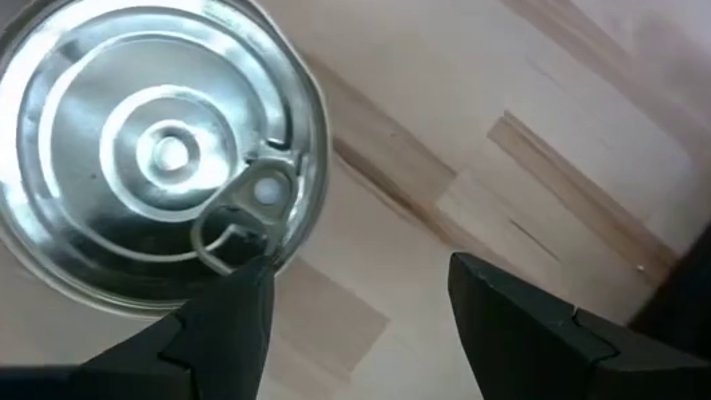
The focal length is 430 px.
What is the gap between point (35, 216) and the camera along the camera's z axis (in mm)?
132

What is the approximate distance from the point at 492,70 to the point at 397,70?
3.5cm

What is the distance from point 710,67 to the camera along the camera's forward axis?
17.0 centimetres

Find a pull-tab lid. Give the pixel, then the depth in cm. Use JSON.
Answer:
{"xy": [151, 141], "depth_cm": 13.9}

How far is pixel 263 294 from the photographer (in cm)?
9.1

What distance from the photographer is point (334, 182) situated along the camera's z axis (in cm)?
15.6

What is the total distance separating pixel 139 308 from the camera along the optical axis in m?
0.143

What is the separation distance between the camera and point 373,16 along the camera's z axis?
0.491 ft

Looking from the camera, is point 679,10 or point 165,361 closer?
point 165,361

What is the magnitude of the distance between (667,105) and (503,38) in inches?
2.76

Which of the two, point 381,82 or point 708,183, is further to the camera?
point 708,183

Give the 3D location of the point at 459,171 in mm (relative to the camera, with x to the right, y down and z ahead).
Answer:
(38, -10, 162)

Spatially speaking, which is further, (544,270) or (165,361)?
(544,270)

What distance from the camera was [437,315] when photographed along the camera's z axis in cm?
16.8

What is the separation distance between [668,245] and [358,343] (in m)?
0.129

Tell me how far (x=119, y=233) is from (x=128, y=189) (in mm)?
15

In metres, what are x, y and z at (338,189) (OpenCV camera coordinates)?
(-0.006, -0.004, 0.156)

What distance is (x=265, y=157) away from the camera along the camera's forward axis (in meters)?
0.144
